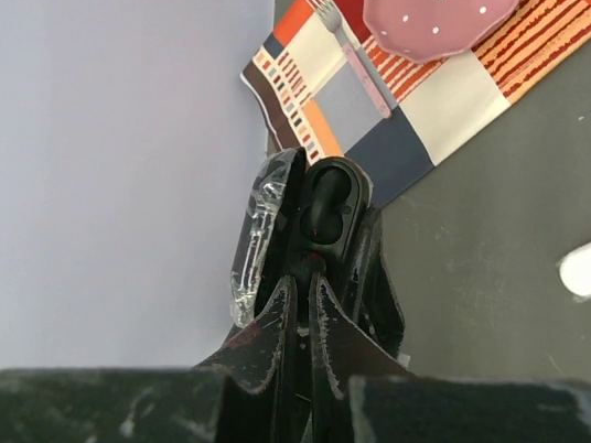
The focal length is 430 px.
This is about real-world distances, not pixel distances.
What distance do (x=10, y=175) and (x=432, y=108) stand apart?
455 mm

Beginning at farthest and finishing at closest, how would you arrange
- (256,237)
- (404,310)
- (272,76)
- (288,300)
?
(272,76)
(404,310)
(256,237)
(288,300)

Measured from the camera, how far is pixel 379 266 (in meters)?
0.182

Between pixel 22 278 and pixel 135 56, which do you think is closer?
pixel 22 278

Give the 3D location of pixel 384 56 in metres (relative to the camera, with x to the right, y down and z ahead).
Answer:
(0.103, -0.192, 0.499)

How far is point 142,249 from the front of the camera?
577 mm

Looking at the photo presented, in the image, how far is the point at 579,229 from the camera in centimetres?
35.2

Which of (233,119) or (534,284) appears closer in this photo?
(534,284)

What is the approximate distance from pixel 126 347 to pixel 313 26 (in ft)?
1.601

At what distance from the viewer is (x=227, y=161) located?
0.665 m

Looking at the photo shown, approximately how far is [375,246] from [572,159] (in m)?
0.289

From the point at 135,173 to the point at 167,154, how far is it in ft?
0.172

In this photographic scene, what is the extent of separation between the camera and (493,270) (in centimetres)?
40.2

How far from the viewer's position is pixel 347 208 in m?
0.154

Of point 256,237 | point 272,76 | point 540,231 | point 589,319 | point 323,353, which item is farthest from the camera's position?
point 272,76

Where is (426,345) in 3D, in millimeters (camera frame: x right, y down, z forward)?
(138, 131, 448)

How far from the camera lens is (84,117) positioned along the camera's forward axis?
522mm

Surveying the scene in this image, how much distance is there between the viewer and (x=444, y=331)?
43.3cm

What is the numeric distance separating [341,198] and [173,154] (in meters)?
0.492

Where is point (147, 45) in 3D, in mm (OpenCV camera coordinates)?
(-193, -229, 573)

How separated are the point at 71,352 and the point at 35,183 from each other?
20.0cm

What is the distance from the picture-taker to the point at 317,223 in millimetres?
153
